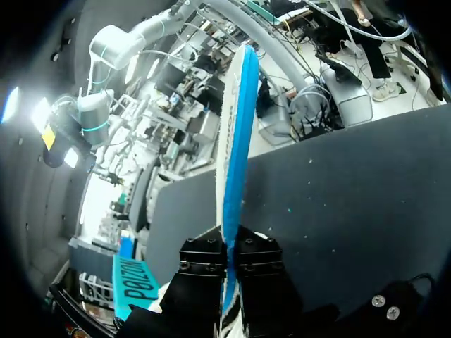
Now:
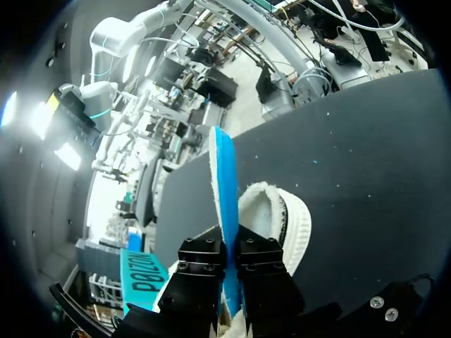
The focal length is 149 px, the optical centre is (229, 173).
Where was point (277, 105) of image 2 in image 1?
[274, 121]
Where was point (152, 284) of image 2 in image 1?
[142, 292]
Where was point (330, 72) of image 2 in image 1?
[329, 89]
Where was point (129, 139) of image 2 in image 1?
[127, 143]
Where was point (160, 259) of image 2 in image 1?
[150, 267]
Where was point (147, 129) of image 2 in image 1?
[146, 132]
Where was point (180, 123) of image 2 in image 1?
[178, 130]
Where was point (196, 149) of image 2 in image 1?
[193, 157]
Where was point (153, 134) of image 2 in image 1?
[151, 137]
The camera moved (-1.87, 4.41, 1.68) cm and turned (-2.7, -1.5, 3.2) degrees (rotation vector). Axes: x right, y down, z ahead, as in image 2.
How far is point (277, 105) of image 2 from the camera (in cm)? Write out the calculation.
Match in image 1: (274, 121)
Lens distortion: too large to triangulate
Depth ≈ 84.4 cm
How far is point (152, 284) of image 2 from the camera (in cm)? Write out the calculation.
Match in image 1: (142, 292)
Lens distortion: too large to triangulate
Depth ≈ 26.2 cm
